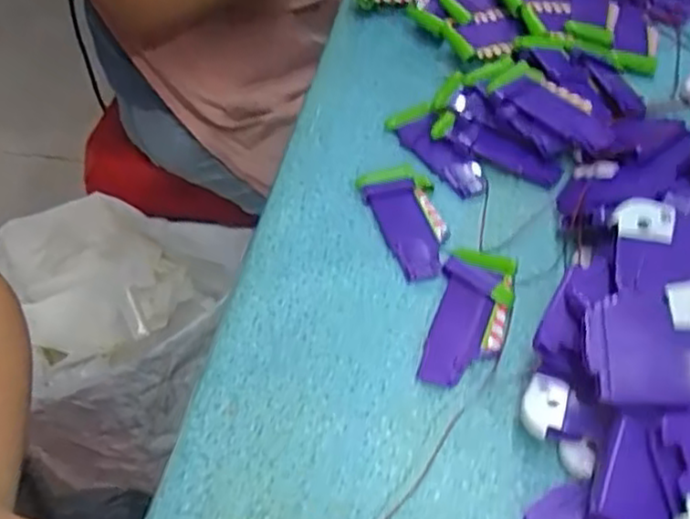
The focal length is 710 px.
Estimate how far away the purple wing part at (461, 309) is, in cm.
38.5
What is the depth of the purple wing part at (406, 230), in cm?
43.6
